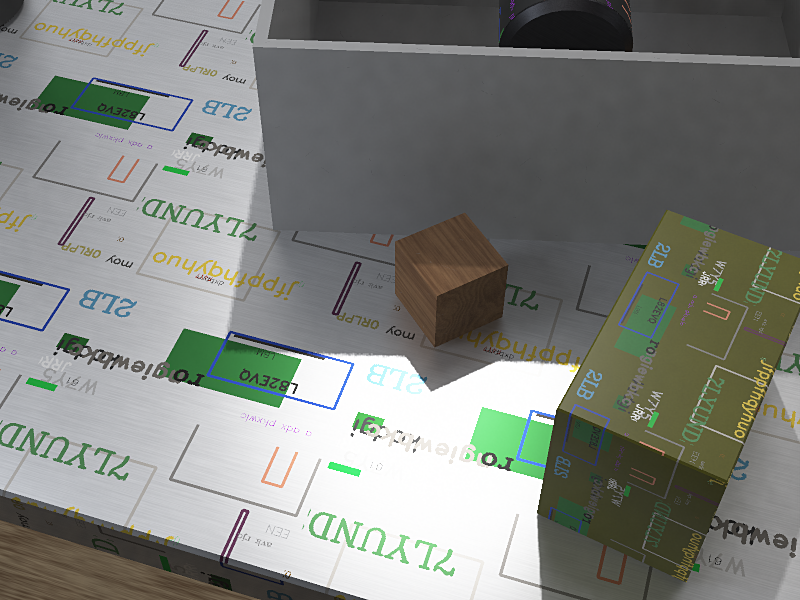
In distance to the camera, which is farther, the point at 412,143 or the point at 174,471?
the point at 412,143

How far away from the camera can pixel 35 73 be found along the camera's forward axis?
704 millimetres

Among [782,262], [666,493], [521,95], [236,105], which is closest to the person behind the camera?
[666,493]

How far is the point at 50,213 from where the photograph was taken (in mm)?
631

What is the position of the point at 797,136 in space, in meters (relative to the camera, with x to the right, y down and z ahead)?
(0.186, -0.077, 0.556)

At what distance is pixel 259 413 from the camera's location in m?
0.550

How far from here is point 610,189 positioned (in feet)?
1.932

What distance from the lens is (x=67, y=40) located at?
72.4 centimetres

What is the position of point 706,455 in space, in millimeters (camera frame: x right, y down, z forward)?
(114, 58, 441)

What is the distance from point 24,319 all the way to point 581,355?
0.897 ft

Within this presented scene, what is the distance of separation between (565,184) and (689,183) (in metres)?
0.060

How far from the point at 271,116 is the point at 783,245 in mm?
271

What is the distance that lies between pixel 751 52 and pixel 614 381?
33.6 cm

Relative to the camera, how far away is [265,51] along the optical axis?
53.3 cm

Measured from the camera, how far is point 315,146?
1.892ft

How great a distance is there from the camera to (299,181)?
0.596 meters

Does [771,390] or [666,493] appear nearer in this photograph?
[666,493]
